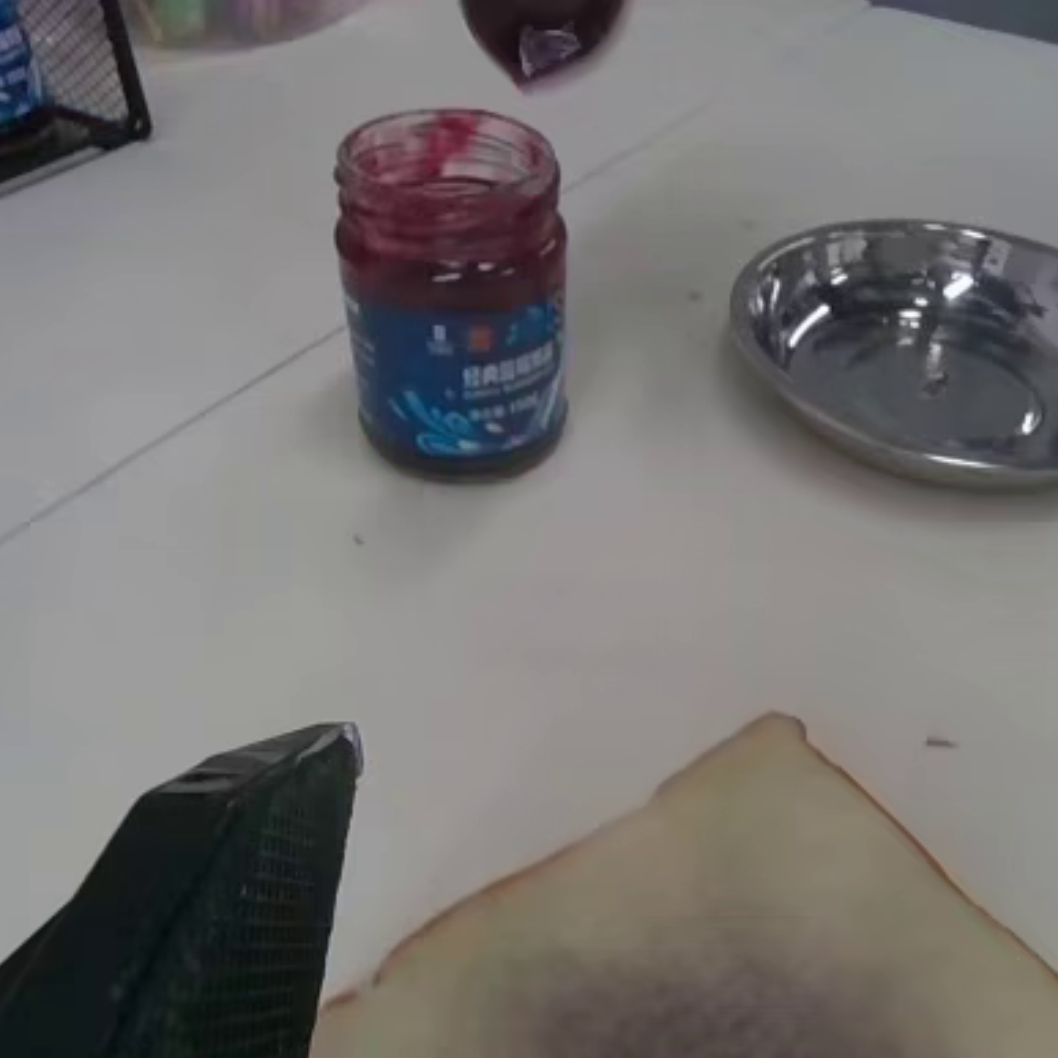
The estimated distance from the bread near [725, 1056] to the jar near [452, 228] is 18.5 centimetres.
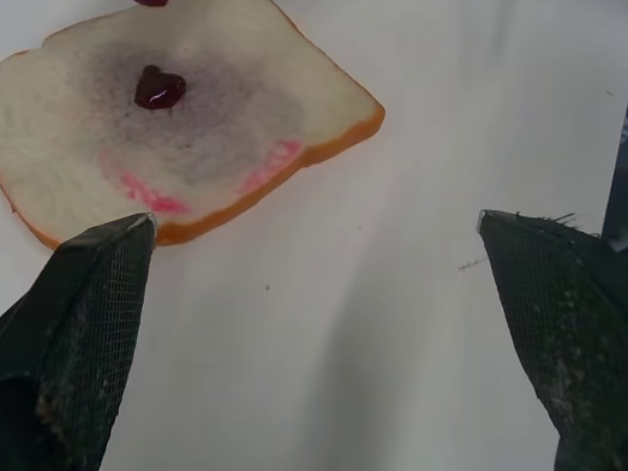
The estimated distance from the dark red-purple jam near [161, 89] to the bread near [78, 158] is 4.0 centimetres.
